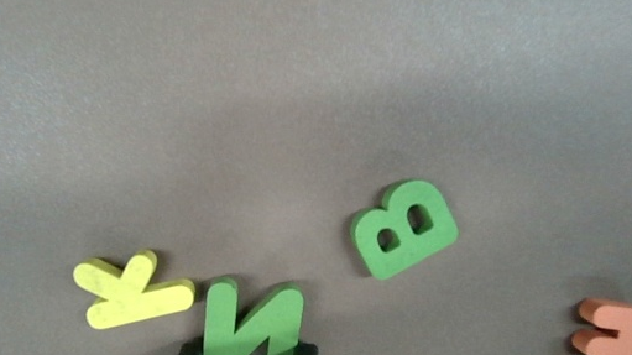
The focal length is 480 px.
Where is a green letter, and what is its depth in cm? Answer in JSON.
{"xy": [275, 319], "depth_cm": 14.9}
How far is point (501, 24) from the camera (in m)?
0.151
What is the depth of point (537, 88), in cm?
15.5
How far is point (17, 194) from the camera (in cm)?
14.8
